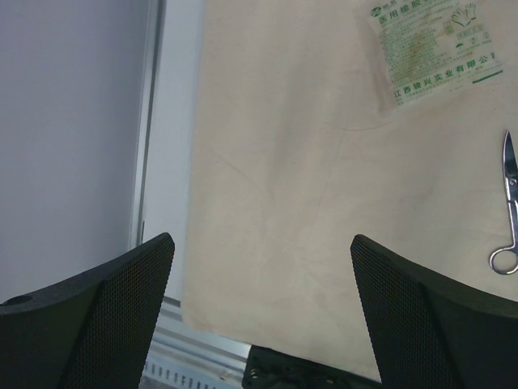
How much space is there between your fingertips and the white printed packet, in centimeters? about 21.0 centimeters
